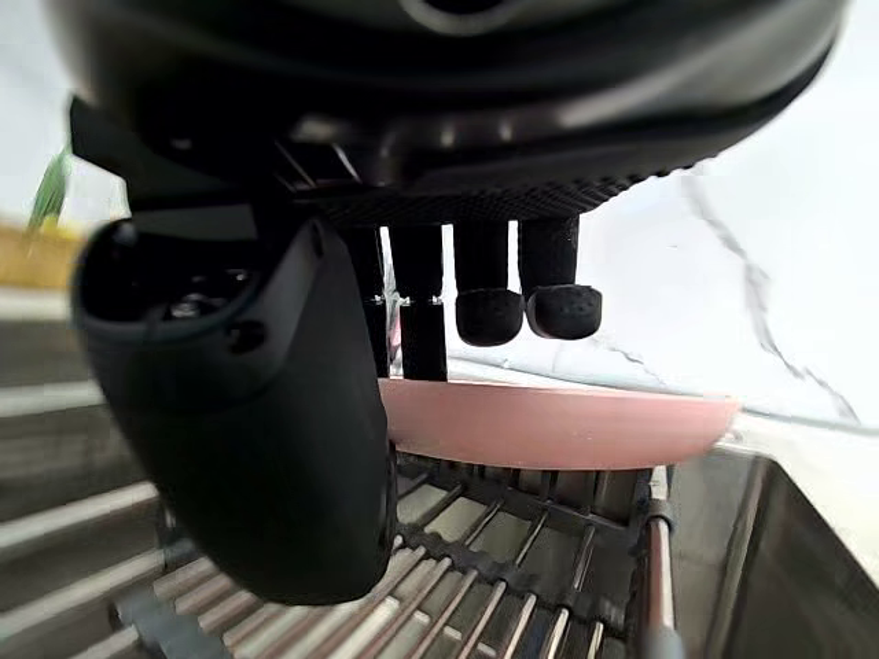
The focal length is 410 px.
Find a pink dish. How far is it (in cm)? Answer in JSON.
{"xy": [464, 422], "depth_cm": 10.5}
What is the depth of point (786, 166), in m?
0.355
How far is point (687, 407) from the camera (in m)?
0.103
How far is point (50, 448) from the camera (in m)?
0.210
